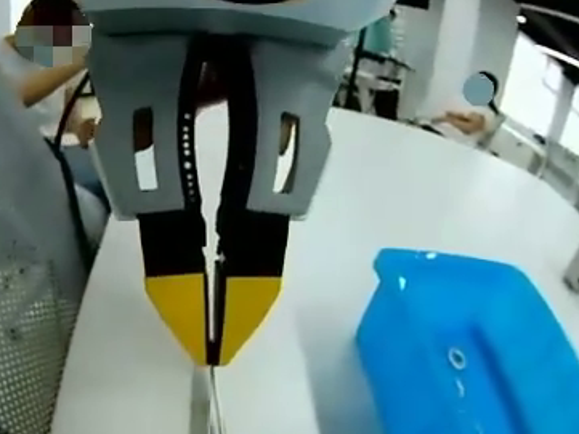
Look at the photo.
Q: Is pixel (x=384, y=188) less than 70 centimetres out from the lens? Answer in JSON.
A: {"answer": true}
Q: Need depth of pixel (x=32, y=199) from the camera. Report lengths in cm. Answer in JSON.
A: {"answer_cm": 15.5}
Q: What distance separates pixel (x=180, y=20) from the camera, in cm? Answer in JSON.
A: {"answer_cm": 8.1}
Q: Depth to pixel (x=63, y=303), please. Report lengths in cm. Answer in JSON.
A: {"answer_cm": 15.5}
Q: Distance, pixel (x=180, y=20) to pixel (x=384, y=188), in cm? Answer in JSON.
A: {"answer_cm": 31.2}
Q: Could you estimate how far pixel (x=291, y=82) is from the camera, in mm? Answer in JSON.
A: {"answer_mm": 103}
